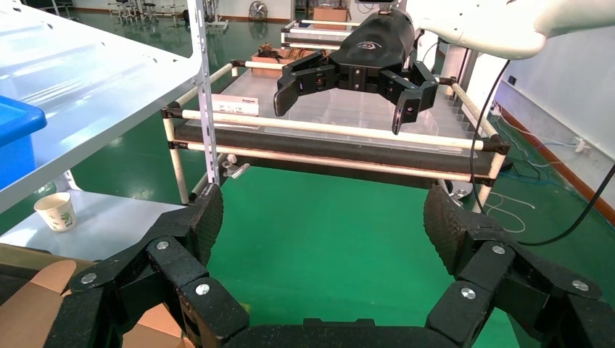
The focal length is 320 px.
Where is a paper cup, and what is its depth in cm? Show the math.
Pixel: (54, 211)
Opposite edges: (49, 195), (61, 231)
Apparent span = sqrt((61 - 49)**2 + (231 - 195)**2) = 38 px
Actual span ~ 9.9 cm
Depth = focal length * actual span / apparent span = 320 * 9.9 / 38 = 83.4 cm
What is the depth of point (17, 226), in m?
0.80
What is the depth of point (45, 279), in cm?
43.3
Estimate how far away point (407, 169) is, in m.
0.98
